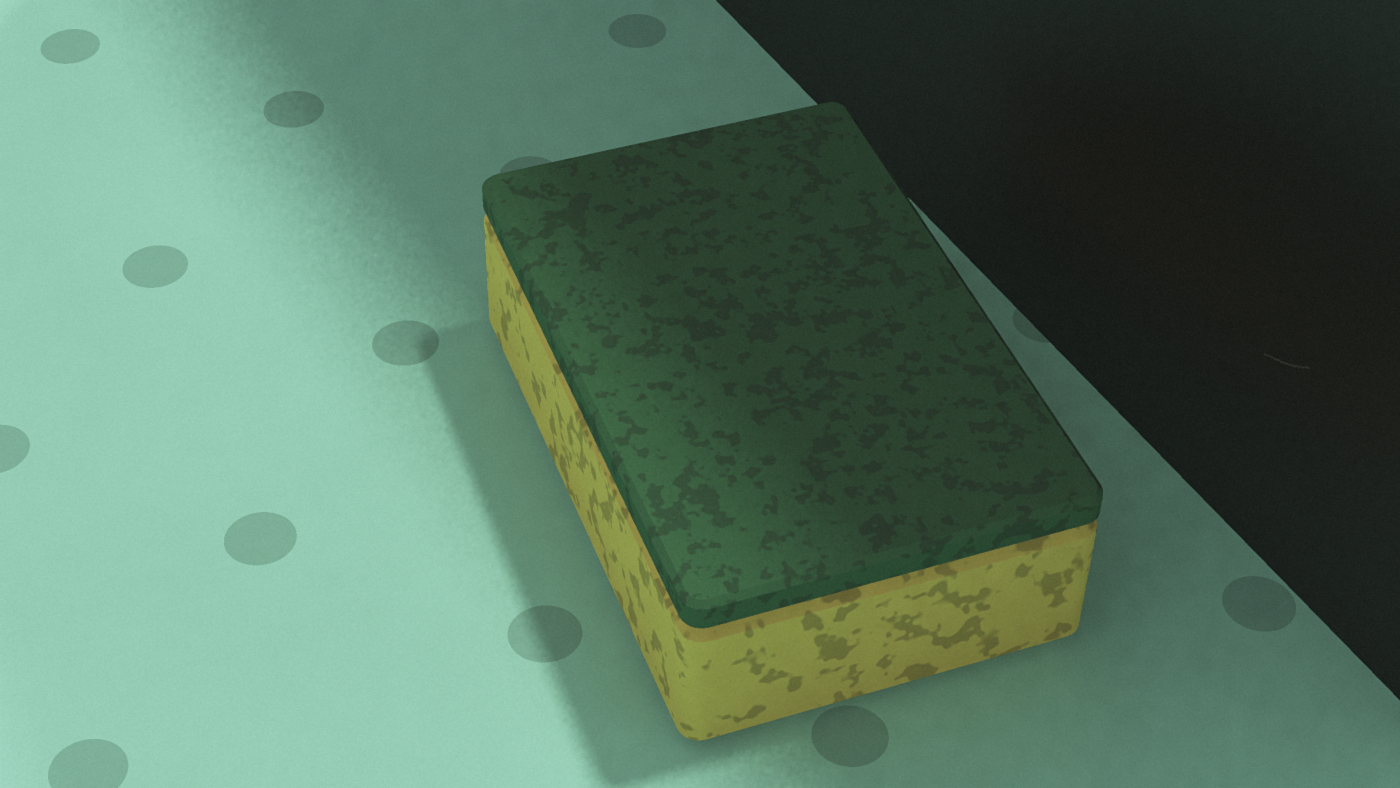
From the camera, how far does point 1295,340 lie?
370 millimetres

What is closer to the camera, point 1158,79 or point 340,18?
point 1158,79

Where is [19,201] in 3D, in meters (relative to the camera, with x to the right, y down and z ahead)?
(-0.125, -0.035, 0.456)

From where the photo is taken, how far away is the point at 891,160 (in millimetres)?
463

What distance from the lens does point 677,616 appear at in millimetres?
354

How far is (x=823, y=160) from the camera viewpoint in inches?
16.43

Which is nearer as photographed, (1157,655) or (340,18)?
(1157,655)

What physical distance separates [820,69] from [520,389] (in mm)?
97

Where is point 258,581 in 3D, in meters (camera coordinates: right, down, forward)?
(-0.069, 0.030, 0.391)

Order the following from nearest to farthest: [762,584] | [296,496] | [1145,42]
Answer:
[762,584] < [1145,42] < [296,496]

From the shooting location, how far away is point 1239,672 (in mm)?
381

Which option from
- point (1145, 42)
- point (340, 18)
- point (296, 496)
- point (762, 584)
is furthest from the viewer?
point (340, 18)

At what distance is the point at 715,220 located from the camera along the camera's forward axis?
1.331 feet

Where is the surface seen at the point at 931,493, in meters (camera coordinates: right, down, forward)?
(0.034, 0.015, 0.362)

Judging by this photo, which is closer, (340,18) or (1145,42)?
(1145,42)

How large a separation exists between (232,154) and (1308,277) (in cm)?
20.8

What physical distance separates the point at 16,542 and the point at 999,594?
156 millimetres

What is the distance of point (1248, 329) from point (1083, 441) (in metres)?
0.045

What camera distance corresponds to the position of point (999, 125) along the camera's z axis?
0.424 meters

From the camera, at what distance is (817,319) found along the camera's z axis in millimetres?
389

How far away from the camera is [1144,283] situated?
1.314ft

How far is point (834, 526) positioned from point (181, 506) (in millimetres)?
113

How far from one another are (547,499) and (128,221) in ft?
0.345
